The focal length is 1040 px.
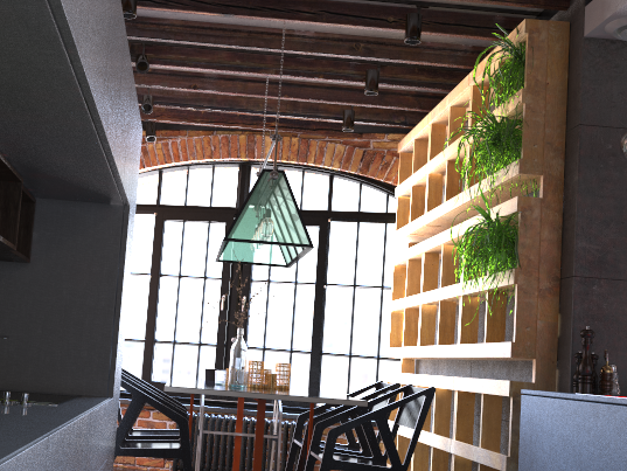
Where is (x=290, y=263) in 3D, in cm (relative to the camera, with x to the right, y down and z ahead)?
(-14, 17, 620)

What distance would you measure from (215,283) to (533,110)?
40554 millimetres

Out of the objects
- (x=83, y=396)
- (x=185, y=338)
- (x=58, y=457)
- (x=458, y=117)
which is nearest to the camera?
(x=58, y=457)

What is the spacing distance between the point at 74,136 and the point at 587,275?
2.67 m

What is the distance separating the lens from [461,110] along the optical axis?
6224 mm

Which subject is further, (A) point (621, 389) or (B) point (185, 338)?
(B) point (185, 338)

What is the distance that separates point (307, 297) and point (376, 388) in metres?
39.1

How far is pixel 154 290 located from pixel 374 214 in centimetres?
182

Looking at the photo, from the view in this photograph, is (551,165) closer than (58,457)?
No

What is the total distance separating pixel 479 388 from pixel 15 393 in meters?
2.43

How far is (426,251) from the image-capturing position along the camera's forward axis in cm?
656

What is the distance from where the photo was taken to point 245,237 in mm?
5204

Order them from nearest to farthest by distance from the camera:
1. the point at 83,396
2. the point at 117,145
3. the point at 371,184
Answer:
the point at 117,145 → the point at 83,396 → the point at 371,184

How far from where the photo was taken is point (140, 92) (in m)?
7.22

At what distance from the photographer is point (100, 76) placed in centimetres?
238

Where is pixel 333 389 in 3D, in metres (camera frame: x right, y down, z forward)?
(0.84, 6.64, 44.81)

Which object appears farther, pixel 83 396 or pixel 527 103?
pixel 527 103

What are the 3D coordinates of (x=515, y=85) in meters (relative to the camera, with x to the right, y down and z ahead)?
(0.95, -0.71, 4.98)

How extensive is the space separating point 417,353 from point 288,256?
103 centimetres

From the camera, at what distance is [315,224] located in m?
7.92

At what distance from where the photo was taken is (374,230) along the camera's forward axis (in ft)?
150

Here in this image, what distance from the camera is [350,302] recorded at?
45.3m

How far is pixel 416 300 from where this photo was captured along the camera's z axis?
662cm
